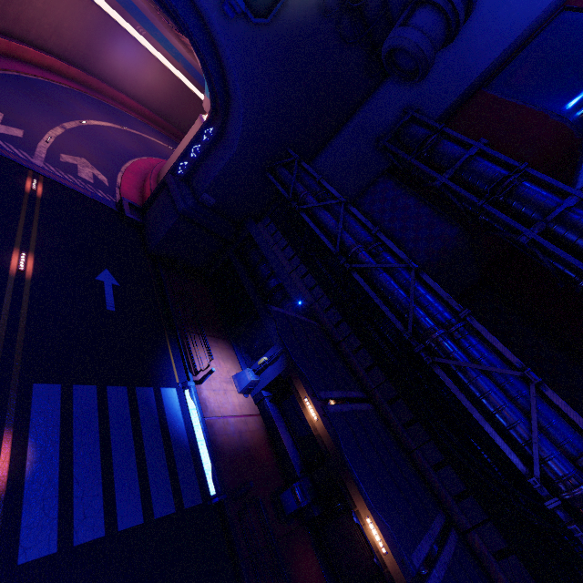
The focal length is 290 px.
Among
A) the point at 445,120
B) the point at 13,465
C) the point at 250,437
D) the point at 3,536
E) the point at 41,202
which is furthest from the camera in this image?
the point at 445,120

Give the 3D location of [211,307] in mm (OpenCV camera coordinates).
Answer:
(-5311, 1062, 19422)

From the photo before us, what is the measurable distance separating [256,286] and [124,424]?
10845 mm

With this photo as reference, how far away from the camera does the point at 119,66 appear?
119 ft

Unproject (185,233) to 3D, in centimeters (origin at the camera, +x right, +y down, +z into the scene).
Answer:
(-684, -373, 1878)

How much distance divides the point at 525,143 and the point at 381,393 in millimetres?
15188

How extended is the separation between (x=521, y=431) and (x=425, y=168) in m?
13.1

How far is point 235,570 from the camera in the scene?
9.41 meters

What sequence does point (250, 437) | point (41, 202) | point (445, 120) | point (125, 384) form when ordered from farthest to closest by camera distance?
point (445, 120), point (41, 202), point (250, 437), point (125, 384)

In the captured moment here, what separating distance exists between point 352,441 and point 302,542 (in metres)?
6.74

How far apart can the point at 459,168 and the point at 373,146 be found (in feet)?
18.7

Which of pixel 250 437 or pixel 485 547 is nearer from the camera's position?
pixel 485 547

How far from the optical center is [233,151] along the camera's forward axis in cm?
1700

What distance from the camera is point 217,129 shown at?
1822cm

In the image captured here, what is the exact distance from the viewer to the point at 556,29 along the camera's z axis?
1633 centimetres

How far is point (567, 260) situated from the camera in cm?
1142

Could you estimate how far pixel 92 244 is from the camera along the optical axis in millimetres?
15508

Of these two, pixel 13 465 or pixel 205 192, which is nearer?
pixel 13 465

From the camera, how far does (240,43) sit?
44.7 ft

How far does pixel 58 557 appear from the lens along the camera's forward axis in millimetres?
6867

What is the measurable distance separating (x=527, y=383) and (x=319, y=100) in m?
17.3

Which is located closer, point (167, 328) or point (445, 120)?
point (167, 328)

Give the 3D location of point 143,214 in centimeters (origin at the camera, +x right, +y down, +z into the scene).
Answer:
(-1101, -572, 2167)
